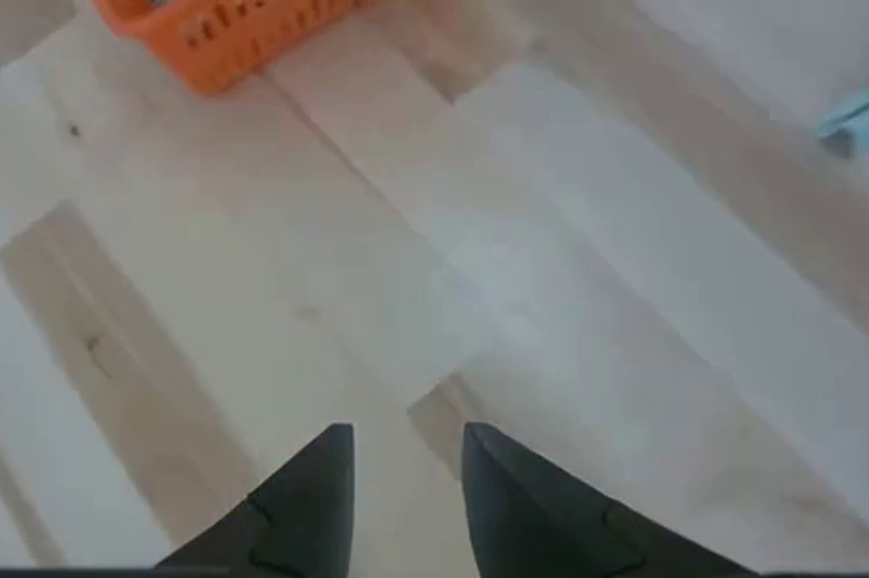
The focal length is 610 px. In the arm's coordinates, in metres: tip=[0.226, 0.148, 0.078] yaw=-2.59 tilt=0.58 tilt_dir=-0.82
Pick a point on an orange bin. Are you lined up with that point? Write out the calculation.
Orange bin: pixel (213, 38)
Spot straight below the gripper: (419, 456)
Error right in the picture ≈ -0.068 m
Error up in the picture ≈ 0.144 m
Picture right, in the arm's axes = (cos(yaw), sin(yaw)) = (cos(-2.59), sin(-2.59)) = (-0.852, -0.524)
Picture up, in the arm's axes = (-sin(yaw), cos(yaw)) = (0.524, -0.852)
Move = error right × picture right + error up × picture up = -0.068 × (-0.852, -0.524) + 0.144 × (0.524, -0.852) = (0.133, -0.087) m
Target = tip + move = (0.226, 0.148) + (0.133, -0.087) = (0.359, 0.061) m
Length of the move = √(0.133² + (-0.087)²) = 0.159 m
Lined up (within 0.02 m)? 0.159 ≥ 0.02, so no
